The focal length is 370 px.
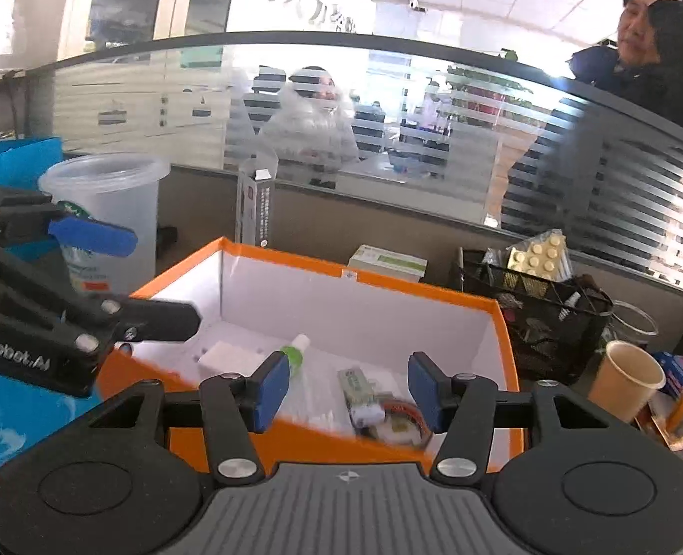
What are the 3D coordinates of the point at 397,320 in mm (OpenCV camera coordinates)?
(54, 42, 359)

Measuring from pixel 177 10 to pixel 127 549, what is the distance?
52.63 inches

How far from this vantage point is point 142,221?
369 mm

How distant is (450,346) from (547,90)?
1.077 ft

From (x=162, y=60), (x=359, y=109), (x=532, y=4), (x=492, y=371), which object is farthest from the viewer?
(x=532, y=4)

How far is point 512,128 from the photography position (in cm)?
39.7

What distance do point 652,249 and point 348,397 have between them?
1.508ft

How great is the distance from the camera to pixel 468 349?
13.84 inches

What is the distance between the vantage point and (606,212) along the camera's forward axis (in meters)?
0.39

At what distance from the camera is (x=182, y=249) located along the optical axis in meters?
0.58

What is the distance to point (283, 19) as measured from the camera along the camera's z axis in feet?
7.21

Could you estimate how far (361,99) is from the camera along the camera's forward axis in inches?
17.36

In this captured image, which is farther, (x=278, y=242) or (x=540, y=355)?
(x=278, y=242)

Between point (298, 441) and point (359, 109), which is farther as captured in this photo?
point (359, 109)

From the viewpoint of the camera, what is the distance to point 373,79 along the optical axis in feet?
1.40

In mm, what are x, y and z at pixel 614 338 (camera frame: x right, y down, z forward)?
(342, 78, 373)

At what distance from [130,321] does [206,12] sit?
4.618 ft

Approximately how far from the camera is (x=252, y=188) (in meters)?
0.45

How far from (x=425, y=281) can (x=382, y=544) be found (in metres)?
0.47

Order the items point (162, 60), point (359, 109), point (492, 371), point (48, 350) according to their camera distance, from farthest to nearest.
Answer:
point (162, 60) > point (359, 109) > point (492, 371) > point (48, 350)

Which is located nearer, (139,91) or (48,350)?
(48,350)

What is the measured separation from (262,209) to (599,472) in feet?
1.51

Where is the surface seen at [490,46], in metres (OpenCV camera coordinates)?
(1.873, -2.912, 3.776)
